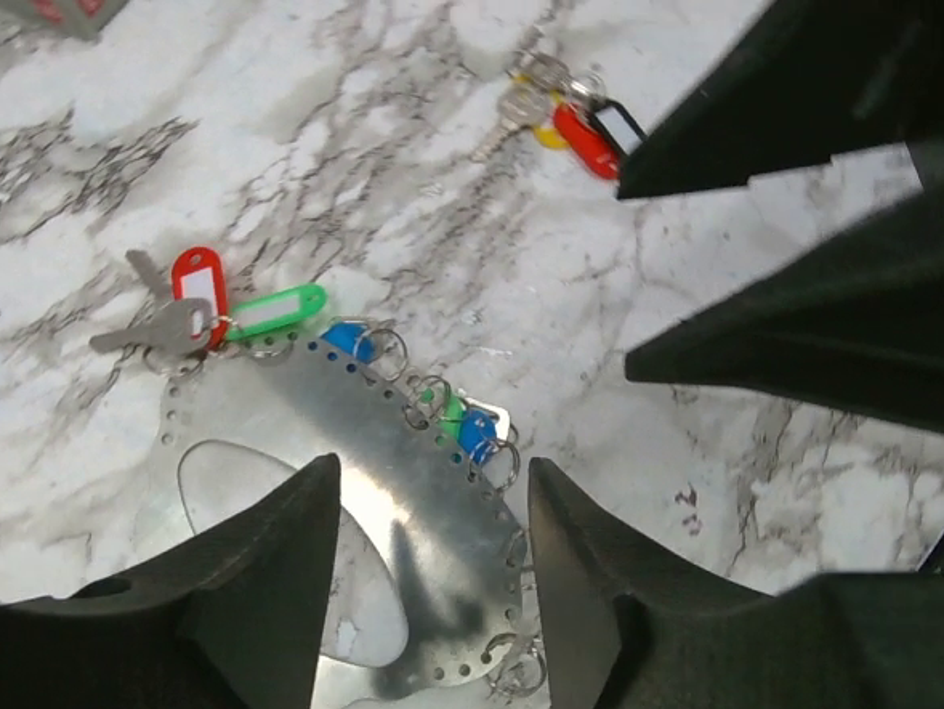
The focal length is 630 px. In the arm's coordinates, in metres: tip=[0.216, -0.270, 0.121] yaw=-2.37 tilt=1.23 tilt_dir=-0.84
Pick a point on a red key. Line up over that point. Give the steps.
Red key: at (587, 143)
Where the gripper would land: (419, 532)
Error right in the image ≈ 0.080 m
Error up in the image ≈ 0.189 m
Image right, in the arm's axes = (cos(yaw), sin(yaw)) = (cos(-2.37), sin(-2.37)) = (-0.717, -0.697)
Image up, in the arm's axes = (-sin(yaw), cos(yaw)) = (0.697, -0.717)
Move = error right * image right + error up * image up = 0.080 * (-0.717, -0.697) + 0.189 * (0.697, -0.717) = (0.074, -0.191) m
Goal = tip + move = (0.216, -0.270) + (0.074, -0.191) = (0.290, -0.461) m
Distance to move = sqrt(0.074^2 + (-0.191)^2) = 0.205 m
Lined up before moving (within 0.02 m)? 0.205 >= 0.02, so no
